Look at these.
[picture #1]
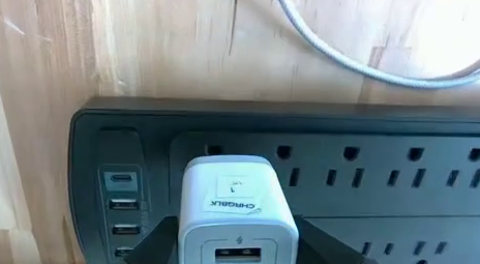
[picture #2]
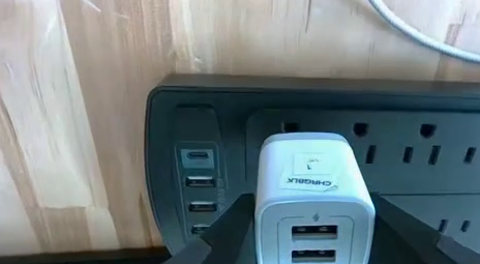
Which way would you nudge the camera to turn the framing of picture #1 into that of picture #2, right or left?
left
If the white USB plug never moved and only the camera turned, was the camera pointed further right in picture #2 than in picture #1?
no
